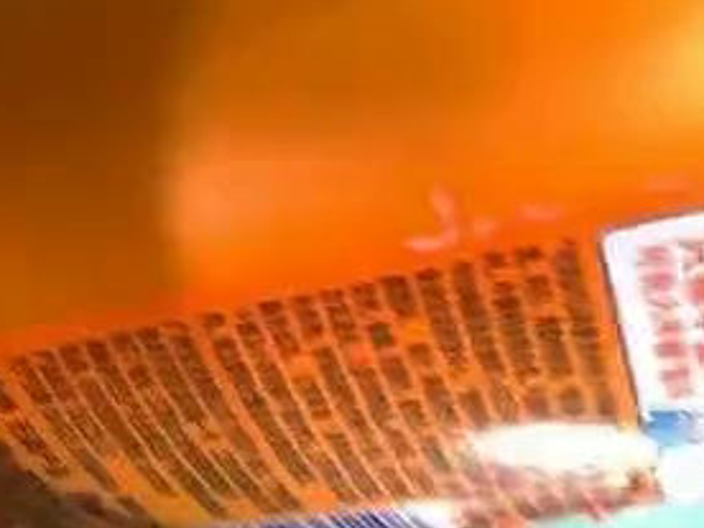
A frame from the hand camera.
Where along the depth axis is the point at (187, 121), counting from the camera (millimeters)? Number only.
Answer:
84
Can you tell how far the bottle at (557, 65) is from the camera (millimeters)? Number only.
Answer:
79
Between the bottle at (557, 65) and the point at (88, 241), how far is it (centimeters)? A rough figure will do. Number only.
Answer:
4
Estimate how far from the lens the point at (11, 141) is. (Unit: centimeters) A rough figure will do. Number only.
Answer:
9
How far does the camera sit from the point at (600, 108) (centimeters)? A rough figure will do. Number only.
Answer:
8
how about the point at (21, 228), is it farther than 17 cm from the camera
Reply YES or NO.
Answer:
NO
